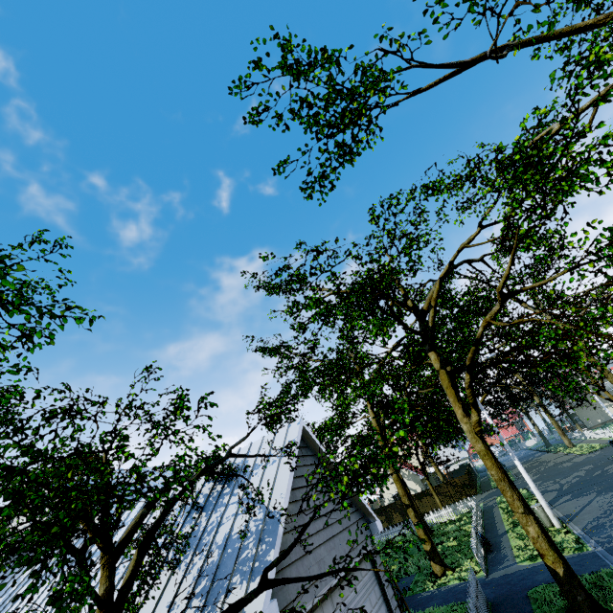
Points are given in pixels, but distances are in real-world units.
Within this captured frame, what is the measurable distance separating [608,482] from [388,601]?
20.2 meters

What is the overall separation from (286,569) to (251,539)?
2.86 ft

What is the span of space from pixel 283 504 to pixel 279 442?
7.60 feet

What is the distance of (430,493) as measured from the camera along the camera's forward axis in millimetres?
37469

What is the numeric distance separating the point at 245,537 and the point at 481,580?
12.5 m

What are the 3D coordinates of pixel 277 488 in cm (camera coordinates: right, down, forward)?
(-66, 413, 697)

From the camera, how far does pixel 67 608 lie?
223 centimetres

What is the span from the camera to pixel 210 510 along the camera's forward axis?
300 inches

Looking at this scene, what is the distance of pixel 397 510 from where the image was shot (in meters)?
38.4

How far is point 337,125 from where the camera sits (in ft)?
26.8

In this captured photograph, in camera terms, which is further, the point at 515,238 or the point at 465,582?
the point at 465,582

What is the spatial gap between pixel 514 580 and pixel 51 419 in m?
16.3

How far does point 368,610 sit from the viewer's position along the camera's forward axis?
774 cm

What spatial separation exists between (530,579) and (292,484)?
10742mm

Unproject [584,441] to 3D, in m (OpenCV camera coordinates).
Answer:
(38.10, 18.43, 41.97)

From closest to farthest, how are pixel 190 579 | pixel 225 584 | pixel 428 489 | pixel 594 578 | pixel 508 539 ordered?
1. pixel 225 584
2. pixel 190 579
3. pixel 594 578
4. pixel 508 539
5. pixel 428 489

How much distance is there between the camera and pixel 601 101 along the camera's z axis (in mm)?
5062

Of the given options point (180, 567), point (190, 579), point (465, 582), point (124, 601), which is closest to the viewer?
point (124, 601)

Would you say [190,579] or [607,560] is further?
[607,560]

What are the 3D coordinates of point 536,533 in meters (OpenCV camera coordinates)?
(6.52, 6.41, 8.67)

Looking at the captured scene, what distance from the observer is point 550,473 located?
29.9 metres

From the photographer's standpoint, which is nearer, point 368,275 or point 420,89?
point 420,89

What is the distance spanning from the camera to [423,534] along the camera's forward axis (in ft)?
50.1
